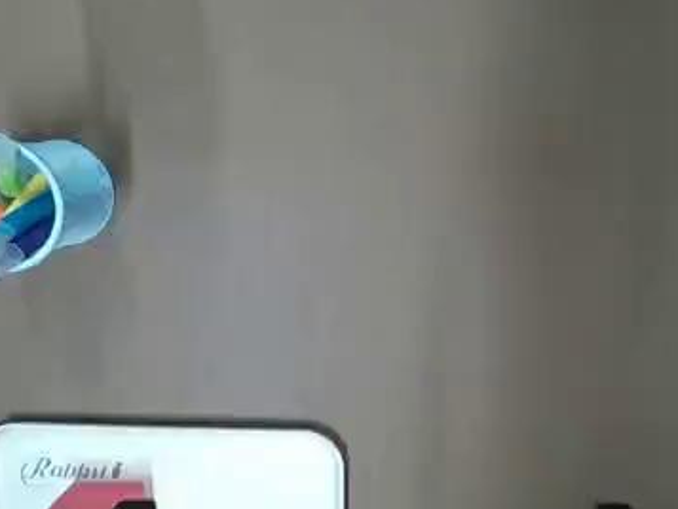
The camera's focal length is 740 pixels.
depth to the surface at <390, 10>: 56 centimetres
the surface at <456, 435> distance to camera: 61 centimetres
point-to-point distance the surface at <456, 435>–the surface at <202, 6>: 40 centimetres
the surface at <654, 137> range from camera: 56 centimetres
the surface at <519, 302> distance from lens: 59 centimetres
the surface at <57, 4> distance from the surface at <420, 321>: 37 centimetres
dist the surface at <390, 10> to the surface at <519, 302>: 25 centimetres
